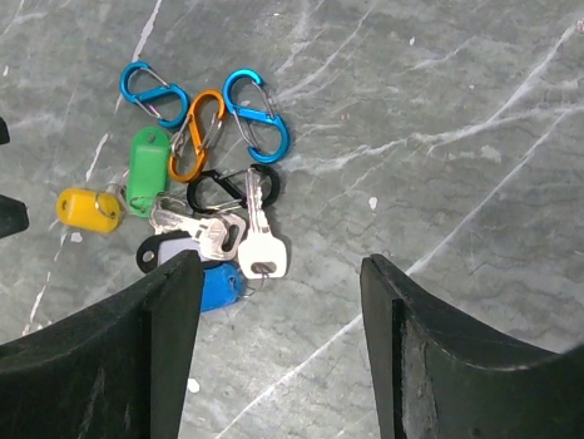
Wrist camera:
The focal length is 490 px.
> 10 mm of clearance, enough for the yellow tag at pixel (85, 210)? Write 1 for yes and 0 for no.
0
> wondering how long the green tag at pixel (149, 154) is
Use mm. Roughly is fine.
49
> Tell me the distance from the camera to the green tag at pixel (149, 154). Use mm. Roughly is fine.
267
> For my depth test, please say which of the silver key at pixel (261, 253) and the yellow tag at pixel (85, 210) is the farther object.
yellow tag
